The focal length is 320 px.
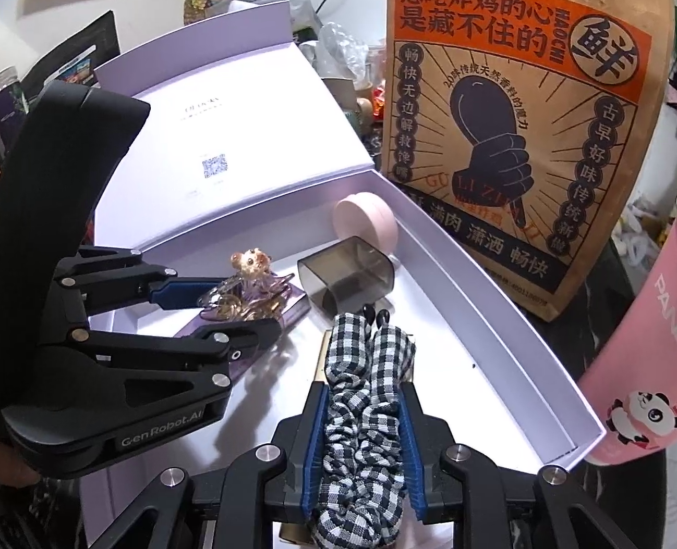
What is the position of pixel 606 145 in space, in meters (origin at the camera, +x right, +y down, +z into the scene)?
(0.121, -0.065, 0.101)

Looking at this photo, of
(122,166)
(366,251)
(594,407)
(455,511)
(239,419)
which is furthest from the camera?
(122,166)

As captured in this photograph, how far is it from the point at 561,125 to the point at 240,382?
0.223m

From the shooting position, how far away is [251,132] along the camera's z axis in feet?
0.761

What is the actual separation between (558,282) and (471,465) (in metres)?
0.145

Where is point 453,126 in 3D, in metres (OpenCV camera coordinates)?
(0.064, -0.087, 0.163)

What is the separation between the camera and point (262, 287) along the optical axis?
178 millimetres

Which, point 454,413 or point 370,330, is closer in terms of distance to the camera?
point 370,330

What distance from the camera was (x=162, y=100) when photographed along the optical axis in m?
0.252

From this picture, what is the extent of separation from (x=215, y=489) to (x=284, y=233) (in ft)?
0.622

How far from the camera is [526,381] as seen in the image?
0.413ft

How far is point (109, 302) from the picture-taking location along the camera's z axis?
131 mm

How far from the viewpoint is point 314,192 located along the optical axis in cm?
22.1

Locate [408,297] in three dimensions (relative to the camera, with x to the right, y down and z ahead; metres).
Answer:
(0.046, 0.015, 0.206)

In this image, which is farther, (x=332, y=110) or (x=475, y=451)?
(x=332, y=110)

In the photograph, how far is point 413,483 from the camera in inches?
2.75

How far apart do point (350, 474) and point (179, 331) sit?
0.154 meters

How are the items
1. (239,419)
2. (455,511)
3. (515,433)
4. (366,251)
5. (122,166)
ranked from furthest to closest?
(122,166) → (366,251) → (239,419) → (515,433) → (455,511)

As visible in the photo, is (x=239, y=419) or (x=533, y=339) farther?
(x=239, y=419)

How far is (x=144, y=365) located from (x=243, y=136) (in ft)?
0.632

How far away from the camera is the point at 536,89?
4.51 inches

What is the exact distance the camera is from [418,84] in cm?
16.2

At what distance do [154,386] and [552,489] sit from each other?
119mm
